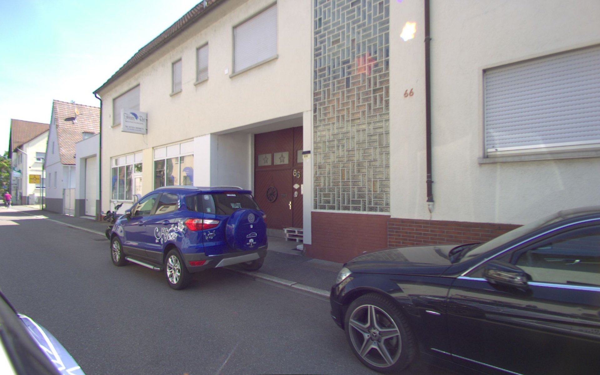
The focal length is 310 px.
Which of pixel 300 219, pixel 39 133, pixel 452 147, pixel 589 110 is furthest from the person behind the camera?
pixel 39 133

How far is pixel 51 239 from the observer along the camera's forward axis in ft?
34.3

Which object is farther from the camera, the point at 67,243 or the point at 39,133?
the point at 39,133

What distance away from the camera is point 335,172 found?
667 cm

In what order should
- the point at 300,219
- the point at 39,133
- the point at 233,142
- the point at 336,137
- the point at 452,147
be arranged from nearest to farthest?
1. the point at 452,147
2. the point at 336,137
3. the point at 300,219
4. the point at 233,142
5. the point at 39,133

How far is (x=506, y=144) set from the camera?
466 cm

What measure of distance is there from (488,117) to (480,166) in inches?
29.5

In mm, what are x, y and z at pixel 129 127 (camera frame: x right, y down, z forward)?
(-6733, -2301, 12645)

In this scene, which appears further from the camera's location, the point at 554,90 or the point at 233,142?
the point at 233,142

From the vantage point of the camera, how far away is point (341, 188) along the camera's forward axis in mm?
6694

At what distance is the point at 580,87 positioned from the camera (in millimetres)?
4110

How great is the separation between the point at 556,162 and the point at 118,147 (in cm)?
1672

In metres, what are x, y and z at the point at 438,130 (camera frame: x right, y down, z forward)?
(2.39, -0.91, 5.20)

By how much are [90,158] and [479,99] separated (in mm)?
21830

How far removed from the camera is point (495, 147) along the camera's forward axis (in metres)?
4.75

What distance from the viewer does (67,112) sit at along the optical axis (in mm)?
27078

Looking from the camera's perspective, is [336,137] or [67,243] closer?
[336,137]

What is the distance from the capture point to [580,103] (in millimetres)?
4124

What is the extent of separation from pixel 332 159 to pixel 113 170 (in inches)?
560

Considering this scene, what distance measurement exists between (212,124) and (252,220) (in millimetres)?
5741

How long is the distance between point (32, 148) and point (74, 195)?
103ft

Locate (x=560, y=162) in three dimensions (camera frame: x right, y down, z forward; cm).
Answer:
(354, -31, 417)

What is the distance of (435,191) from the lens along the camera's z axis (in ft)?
17.0
